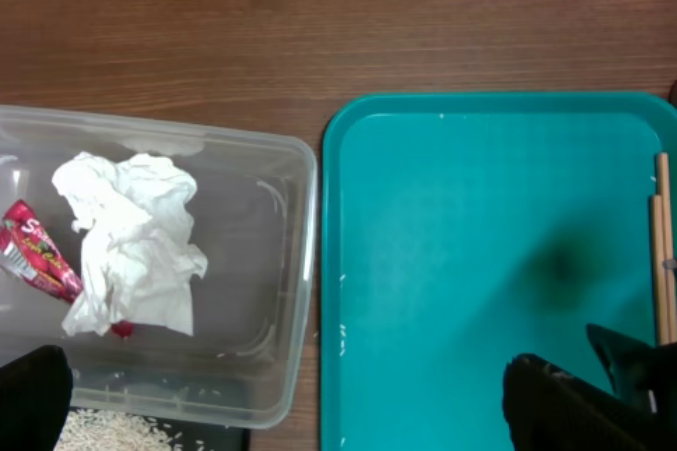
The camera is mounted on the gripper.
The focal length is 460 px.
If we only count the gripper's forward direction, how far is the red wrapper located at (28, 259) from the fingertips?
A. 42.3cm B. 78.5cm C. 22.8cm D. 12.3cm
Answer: C. 22.8cm
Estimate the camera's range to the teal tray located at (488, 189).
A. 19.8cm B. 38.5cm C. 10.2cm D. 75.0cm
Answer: B. 38.5cm
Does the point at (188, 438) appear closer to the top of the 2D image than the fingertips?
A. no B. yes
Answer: A. no
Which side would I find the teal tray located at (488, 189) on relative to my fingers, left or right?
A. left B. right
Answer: B. right
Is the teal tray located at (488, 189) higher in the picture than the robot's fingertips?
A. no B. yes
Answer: B. yes
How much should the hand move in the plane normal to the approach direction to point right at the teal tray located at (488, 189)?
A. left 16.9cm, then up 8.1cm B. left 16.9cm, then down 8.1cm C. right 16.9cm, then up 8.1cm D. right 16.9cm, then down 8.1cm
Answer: D. right 16.9cm, then down 8.1cm
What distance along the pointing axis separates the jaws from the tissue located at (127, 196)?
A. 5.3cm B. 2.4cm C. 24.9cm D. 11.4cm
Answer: C. 24.9cm
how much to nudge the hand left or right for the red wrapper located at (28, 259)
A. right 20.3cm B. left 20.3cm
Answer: B. left 20.3cm
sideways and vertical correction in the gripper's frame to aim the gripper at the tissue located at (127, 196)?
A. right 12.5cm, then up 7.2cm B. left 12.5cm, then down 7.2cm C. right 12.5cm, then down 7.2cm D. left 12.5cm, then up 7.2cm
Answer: B. left 12.5cm, then down 7.2cm
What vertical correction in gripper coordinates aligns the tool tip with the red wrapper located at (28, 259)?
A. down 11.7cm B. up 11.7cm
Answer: A. down 11.7cm
